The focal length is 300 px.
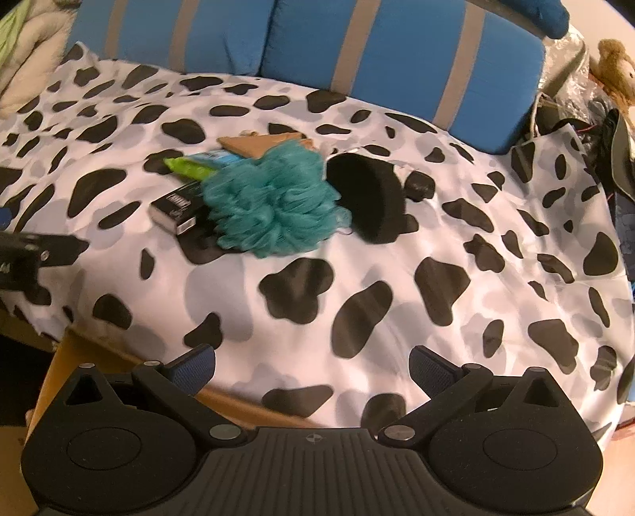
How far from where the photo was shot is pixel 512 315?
301 mm

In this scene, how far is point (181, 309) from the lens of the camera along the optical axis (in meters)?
0.257

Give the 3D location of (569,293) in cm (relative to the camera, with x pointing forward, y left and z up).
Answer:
(32.0, -37.8, -2.5)

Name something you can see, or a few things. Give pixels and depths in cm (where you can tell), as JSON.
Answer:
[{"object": "black round sponge", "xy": [369, 199], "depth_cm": 30.2}, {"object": "cardboard box", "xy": [60, 365]}]

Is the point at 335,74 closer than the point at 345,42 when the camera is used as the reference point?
No

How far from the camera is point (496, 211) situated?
410 mm

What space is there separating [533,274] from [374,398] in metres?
0.306

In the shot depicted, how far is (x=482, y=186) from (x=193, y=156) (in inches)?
17.37

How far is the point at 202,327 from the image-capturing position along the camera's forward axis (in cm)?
25.6

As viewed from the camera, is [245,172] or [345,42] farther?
[345,42]

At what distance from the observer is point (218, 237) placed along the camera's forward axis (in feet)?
0.968

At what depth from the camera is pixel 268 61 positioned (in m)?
0.517

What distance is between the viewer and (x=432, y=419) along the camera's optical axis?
6.1 centimetres

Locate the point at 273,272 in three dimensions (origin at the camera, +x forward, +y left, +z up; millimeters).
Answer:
(286, 39, 4)

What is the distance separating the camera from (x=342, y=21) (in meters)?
0.420

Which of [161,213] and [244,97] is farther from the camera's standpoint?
[244,97]

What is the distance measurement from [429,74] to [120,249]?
594 mm

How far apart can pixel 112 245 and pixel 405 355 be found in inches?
12.45
